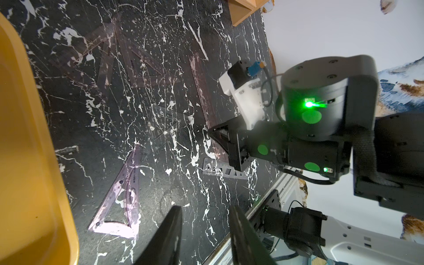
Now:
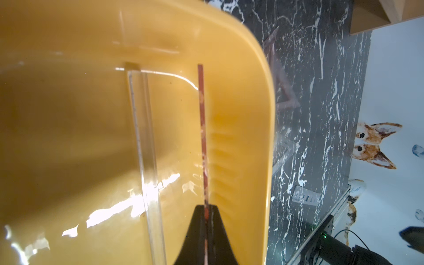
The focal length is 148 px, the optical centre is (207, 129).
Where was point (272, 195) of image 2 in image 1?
[167, 168]
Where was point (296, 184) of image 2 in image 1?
[204, 157]
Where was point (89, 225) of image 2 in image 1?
out of view
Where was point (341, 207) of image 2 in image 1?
[290, 181]
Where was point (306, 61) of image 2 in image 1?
[177, 43]
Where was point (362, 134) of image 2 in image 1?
hidden
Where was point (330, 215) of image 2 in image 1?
[274, 190]
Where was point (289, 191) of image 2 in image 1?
[195, 164]
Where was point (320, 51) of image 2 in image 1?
[194, 36]
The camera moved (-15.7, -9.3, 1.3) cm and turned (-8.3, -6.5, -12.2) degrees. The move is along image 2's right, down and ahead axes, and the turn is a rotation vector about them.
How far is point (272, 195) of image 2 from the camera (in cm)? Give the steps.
Same point in image 1: (167, 168)
Lens distortion: small
Without the rotation = (167, 168) rotated by (8.3, 6.5, 12.2) degrees = (180, 138)
Disparity in x = 180 − 272 = -92 px
Pixels from centre = 180 − 207 = -27 px
Depth = (focal length × move right − pixels from centre × move ahead) ÷ disparity = (148 × (-15.7) − (-27) × 1.3) ÷ (-92) = (-2323.6 − (-35.1)) ÷ (-92) = -2288.5 ÷ (-92) = 24.9 cm
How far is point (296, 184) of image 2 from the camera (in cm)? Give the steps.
Same point in image 1: (204, 157)
Lens distortion: small
Without the rotation = (204, 157) rotated by (8.3, 6.5, 12.2) degrees = (217, 136)
Disparity in x = 217 − 296 = -79 px
Pixels from centre = 217 − 207 = 10 px
Depth = (focal length × move right − pixels from centre × move ahead) ÷ disparity = (148 × (-15.7) − 10 × 1.3) ÷ (-79) = (-2323.6 − 13) ÷ (-79) = -2336.6 ÷ (-79) = 29.6 cm
